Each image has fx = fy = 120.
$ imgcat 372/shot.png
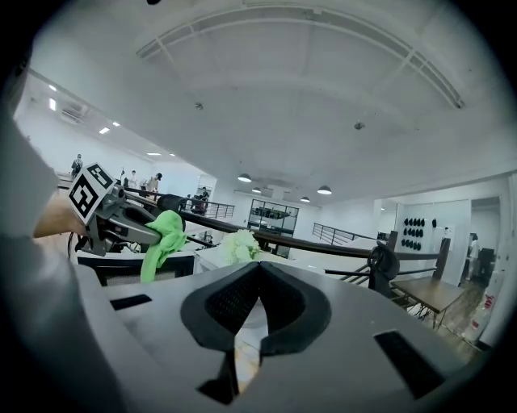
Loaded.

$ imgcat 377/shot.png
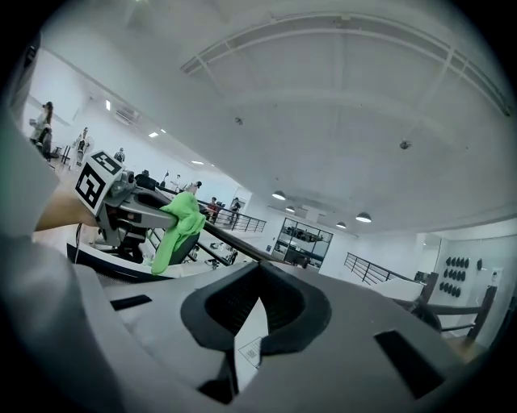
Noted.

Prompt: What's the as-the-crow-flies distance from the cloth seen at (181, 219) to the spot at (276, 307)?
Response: The Euclidean distance from the cloth seen at (181, 219) to the spot at (276, 307) measures 20.9 centimetres.

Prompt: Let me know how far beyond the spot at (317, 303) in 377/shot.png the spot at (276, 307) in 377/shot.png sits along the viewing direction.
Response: The depth gap between the spot at (317, 303) in 377/shot.png and the farther spot at (276, 307) in 377/shot.png is 2.7 centimetres.

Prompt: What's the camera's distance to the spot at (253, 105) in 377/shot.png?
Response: The distance between the lens and the spot at (253, 105) in 377/shot.png is 226.6 centimetres.

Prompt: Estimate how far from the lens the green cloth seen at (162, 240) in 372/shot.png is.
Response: The distance from the camera to the green cloth seen at (162, 240) in 372/shot.png is 19.4 centimetres.

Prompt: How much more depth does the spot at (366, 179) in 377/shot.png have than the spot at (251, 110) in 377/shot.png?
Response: The spot at (366, 179) in 377/shot.png is more remote from the camera than the spot at (251, 110) in 377/shot.png by 50.4 centimetres.

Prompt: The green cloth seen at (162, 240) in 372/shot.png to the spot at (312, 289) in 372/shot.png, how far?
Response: The distance of the green cloth seen at (162, 240) in 372/shot.png from the spot at (312, 289) in 372/shot.png is about 25.7 centimetres.

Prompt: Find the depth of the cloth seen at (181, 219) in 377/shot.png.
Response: The camera's distance to the cloth seen at (181, 219) in 377/shot.png comes out to 20.4 centimetres.

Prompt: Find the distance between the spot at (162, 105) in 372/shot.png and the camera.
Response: The spot at (162, 105) in 372/shot.png lies at roughly 183.5 centimetres from the camera.

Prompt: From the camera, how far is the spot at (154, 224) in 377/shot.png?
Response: From the lens, the spot at (154, 224) in 377/shot.png is about 17.4 centimetres away.

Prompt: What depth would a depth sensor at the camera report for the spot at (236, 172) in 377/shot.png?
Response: The spot at (236, 172) in 377/shot.png appears at a camera distance of 468.4 centimetres.

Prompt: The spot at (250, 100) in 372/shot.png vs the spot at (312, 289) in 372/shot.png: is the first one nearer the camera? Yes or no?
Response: no

